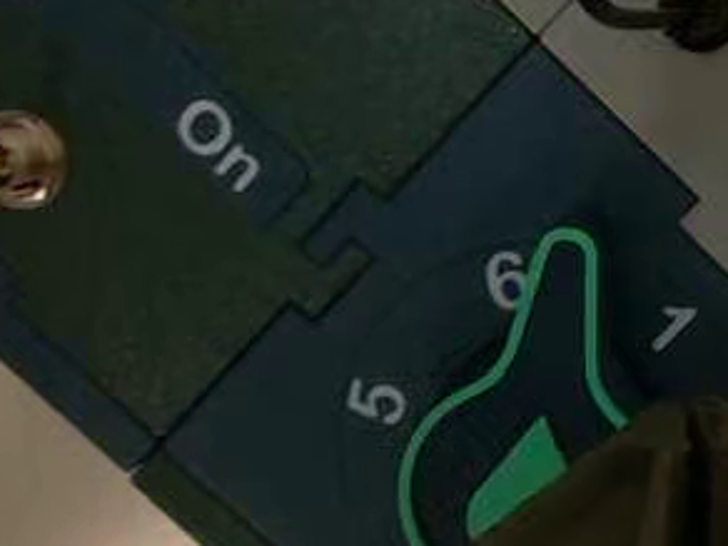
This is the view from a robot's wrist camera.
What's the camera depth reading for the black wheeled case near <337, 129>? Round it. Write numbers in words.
Not found
